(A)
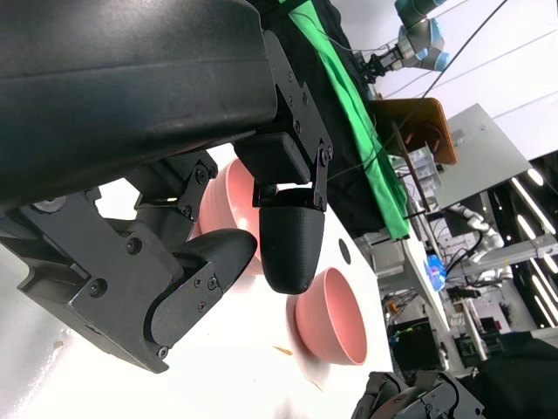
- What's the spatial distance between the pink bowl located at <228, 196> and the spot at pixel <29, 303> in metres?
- About 0.152 m.
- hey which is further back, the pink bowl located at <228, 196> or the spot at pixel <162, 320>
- The pink bowl located at <228, 196> is more distant.
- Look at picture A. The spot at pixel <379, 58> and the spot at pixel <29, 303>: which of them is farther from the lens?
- The spot at pixel <379, 58> lies farther out.
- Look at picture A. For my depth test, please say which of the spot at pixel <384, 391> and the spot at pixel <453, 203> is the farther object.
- Farther: the spot at pixel <453, 203>
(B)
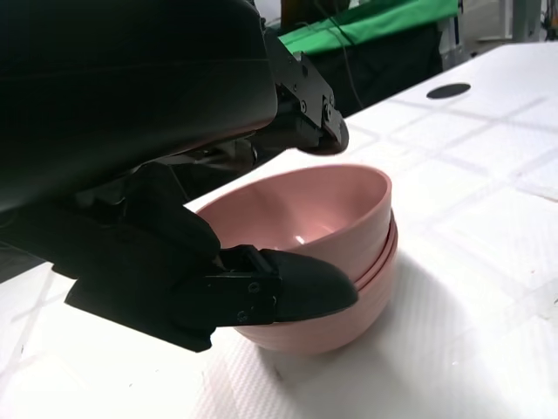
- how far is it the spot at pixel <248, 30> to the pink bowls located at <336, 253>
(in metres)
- I get 0.103 m.
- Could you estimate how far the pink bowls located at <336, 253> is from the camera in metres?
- Looks like 0.156 m.
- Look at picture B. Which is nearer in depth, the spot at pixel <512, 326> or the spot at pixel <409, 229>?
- The spot at pixel <512, 326>, I think.
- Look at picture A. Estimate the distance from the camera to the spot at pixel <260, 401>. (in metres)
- Approximately 0.309 m.
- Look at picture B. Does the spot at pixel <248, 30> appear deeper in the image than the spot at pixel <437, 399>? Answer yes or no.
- No.
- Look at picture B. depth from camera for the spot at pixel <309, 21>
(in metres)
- About 1.040 m from the camera.
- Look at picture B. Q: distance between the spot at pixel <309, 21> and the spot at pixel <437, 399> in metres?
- I'd say 1.094 m.
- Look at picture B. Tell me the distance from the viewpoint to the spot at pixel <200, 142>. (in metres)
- 0.076 m or so.
